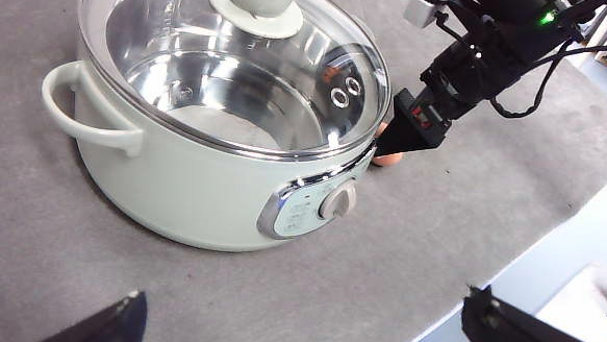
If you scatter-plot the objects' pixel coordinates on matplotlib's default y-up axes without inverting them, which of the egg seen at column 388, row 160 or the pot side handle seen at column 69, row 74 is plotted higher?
the egg
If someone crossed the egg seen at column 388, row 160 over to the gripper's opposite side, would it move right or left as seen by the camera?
left
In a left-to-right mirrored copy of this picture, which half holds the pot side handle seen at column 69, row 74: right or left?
right
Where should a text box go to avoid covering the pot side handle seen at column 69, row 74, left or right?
right
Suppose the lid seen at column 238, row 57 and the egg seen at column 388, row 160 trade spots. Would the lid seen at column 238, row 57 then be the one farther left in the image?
no
